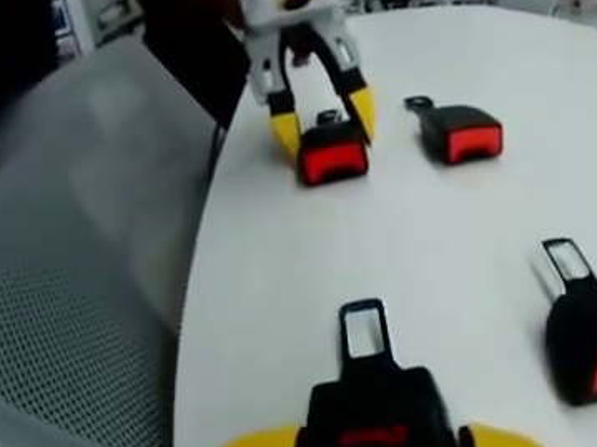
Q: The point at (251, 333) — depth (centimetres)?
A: 17.7cm
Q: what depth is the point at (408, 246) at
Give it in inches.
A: 7.6in
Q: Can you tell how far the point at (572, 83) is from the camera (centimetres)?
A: 35.1cm
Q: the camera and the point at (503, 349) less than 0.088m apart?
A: no
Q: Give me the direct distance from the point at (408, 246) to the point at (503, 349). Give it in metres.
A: 0.082m
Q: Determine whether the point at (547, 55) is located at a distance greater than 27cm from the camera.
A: yes
